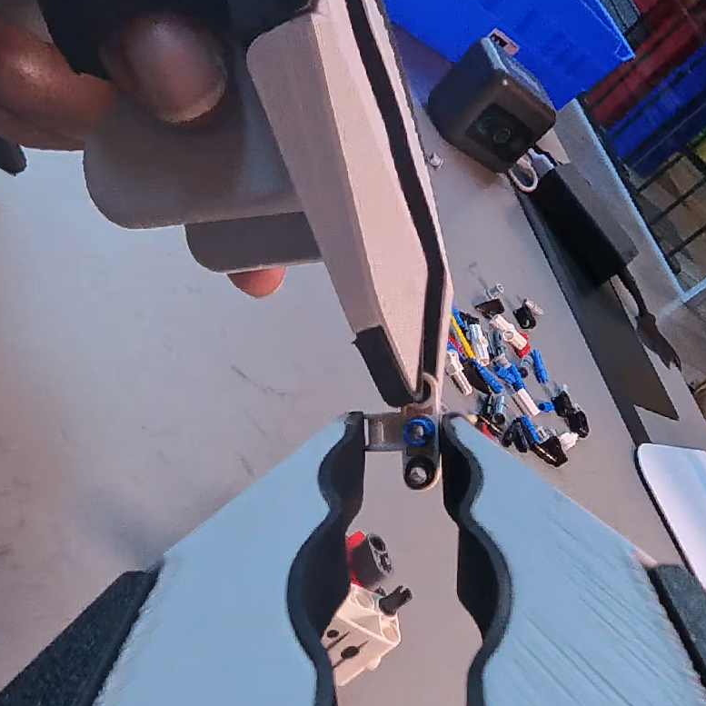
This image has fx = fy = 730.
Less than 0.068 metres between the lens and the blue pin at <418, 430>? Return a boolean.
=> False
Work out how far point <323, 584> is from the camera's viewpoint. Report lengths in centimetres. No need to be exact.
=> 10 centimetres
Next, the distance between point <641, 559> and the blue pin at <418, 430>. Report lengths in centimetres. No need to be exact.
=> 6 centimetres
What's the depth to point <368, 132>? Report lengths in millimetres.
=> 137 millimetres
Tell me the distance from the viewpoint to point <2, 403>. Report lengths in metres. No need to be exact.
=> 0.20 metres
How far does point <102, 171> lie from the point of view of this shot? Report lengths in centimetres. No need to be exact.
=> 16 centimetres
